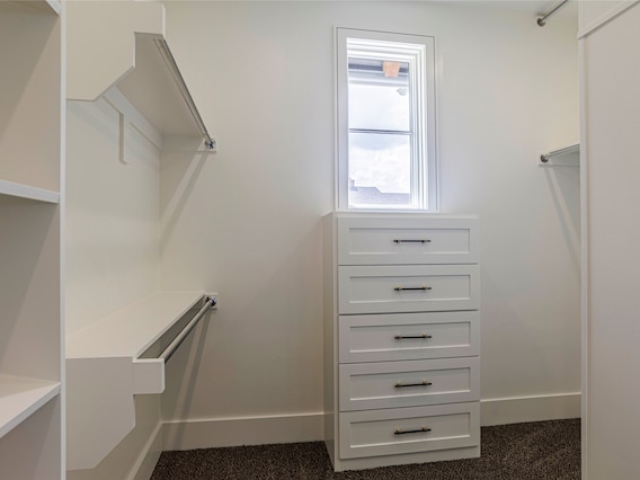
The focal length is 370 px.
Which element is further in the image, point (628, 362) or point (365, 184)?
point (365, 184)

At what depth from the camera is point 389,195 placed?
2220mm

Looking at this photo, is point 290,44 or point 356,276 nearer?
point 356,276

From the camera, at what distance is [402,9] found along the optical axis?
7.11ft

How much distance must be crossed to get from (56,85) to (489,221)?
7.22 feet

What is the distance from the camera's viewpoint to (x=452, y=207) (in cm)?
219

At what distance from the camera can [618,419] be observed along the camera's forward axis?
1.04 meters

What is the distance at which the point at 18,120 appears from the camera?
0.59 metres

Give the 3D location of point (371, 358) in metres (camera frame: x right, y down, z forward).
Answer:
(0.24, 0.56, 1.72)

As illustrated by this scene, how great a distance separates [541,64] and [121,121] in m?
2.43

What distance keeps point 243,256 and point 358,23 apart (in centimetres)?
150

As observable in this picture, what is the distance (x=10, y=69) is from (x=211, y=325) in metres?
1.58

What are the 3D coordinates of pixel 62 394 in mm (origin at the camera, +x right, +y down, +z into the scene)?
(-415, 250, 598)

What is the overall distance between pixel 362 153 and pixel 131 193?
127cm

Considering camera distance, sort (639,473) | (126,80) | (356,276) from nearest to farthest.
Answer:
(639,473) → (126,80) → (356,276)

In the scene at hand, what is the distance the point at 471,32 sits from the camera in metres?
2.23

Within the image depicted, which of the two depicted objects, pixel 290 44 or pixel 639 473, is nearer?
pixel 639 473

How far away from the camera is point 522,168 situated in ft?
7.43

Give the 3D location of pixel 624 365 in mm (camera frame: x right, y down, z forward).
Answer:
(864, 356, 1026)

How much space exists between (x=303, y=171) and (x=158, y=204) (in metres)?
0.80

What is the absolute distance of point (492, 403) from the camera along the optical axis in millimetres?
2185

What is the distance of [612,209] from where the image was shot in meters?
1.06

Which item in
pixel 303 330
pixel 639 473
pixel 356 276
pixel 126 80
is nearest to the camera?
pixel 639 473
